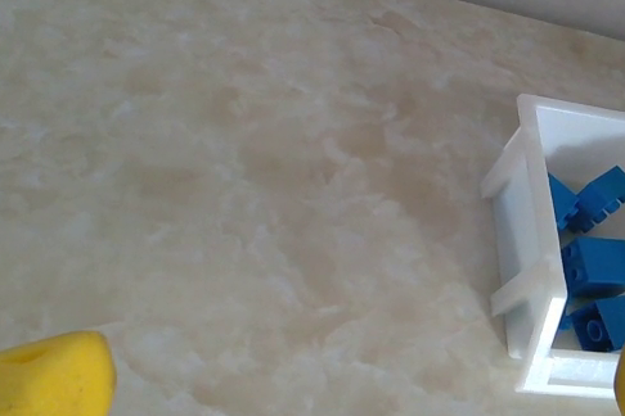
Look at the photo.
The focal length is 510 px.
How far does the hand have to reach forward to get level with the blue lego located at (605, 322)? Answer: 17 centimetres
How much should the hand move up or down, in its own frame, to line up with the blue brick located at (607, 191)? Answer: 9 centimetres down
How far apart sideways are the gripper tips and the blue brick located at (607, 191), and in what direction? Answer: 17 centimetres to the right
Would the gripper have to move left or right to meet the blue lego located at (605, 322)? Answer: right
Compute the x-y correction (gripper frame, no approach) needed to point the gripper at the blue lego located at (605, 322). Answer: 15 centimetres to the right, 15 centimetres down
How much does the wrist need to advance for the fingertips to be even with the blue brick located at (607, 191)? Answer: 24 centimetres
